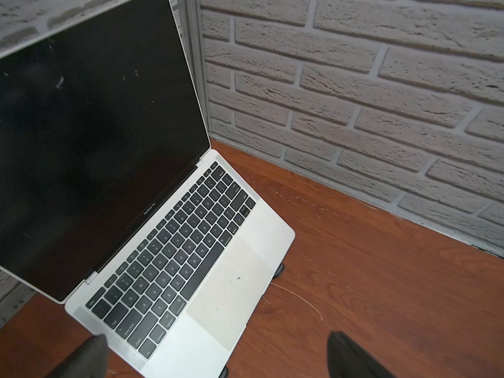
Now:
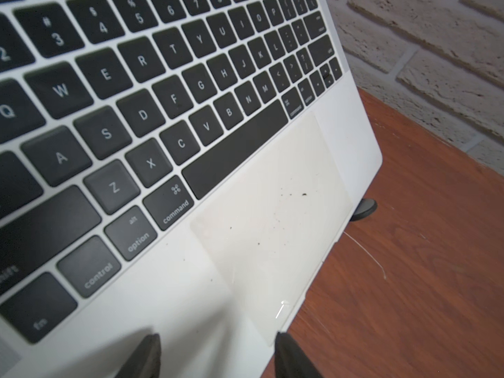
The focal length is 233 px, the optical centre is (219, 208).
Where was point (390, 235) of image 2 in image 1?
[326, 291]
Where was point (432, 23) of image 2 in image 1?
[344, 136]
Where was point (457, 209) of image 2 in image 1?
[375, 261]
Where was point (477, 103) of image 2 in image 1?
[391, 175]
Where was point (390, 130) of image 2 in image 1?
[331, 210]
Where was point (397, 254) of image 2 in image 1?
[330, 303]
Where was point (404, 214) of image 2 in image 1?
[337, 274]
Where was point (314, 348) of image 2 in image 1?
[282, 363]
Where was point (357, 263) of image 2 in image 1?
[305, 313]
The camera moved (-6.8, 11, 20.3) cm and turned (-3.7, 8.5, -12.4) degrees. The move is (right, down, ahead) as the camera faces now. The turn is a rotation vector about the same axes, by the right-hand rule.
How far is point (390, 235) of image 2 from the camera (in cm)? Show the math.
In image 1: (326, 291)
Lens distortion: small, but non-square pixels can throw off triangulation
Depth ≈ 21.6 cm
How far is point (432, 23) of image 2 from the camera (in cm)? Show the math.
In image 1: (344, 136)
Lens distortion: small, but non-square pixels can throw off triangulation
Depth ≈ 30.8 cm
